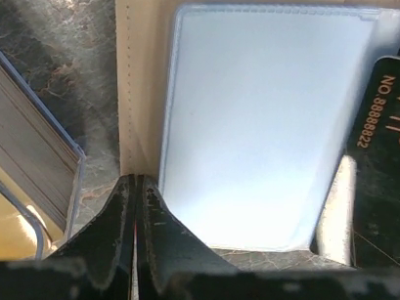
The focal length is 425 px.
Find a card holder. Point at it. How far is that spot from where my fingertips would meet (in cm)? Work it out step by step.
Where the fingertips would meet: pixel (136, 187), depth: about 14.9 cm
Card holder: pixel (259, 123), depth: about 12.9 cm
Forward = object depth - fingertip depth = 12.9 - 14.9 = -2.0 cm
Right of the fingertips: about 3.8 cm
Down from the fingertips: about -2.2 cm
Straight-line distance = sqrt(forward^2 + right^2 + down^2) = sqrt((-2.0)^2 + 3.8^2 + (-2.2)^2) = 4.8 cm
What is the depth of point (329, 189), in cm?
14.2
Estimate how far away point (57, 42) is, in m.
0.123
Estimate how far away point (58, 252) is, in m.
0.085
